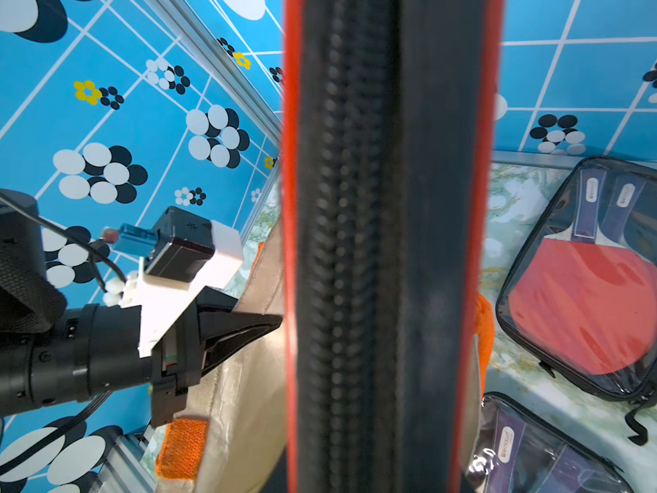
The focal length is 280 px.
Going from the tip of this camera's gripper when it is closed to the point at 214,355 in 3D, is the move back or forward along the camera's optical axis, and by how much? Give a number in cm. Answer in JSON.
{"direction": "forward", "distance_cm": 14.4}

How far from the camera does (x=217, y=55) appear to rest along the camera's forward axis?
559mm

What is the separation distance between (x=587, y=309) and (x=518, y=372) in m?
0.114

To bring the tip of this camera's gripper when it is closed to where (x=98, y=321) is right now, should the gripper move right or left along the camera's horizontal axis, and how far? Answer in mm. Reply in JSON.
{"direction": "left", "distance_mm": 161}

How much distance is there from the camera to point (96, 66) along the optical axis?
456 mm

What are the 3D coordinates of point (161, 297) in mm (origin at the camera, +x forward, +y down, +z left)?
(170, 28, 96)

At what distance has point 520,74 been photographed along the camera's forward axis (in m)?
0.349

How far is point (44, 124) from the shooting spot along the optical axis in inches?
17.06

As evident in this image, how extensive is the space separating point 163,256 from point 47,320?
0.259 ft

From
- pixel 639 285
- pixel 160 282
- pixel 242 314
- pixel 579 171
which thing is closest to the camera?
pixel 160 282

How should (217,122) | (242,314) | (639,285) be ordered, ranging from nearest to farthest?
(242,314), (639,285), (217,122)

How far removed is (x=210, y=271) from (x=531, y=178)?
1.621ft

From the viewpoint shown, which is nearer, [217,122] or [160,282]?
[160,282]

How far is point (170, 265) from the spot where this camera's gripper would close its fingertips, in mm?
123

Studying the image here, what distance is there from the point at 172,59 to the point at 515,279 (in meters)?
0.676

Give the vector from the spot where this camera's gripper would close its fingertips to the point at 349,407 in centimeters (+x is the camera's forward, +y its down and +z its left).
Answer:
(-4.3, -2.1, 0.5)

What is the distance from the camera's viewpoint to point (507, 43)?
0.324m

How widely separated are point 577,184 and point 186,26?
27.41 inches

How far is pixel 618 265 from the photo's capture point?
12.65 inches

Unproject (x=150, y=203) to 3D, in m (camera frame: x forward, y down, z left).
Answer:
(0.563, -0.078, 0.338)

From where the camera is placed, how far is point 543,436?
29.4 cm

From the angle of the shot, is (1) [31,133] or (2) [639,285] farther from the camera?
(1) [31,133]

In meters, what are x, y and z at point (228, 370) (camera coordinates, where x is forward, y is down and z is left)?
(0.273, 0.110, 0.093)

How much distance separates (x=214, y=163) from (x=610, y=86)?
68.8 centimetres

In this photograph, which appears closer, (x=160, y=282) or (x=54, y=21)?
(x=160, y=282)

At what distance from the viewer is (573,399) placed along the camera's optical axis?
31.4 centimetres

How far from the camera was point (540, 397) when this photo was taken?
32.9 centimetres
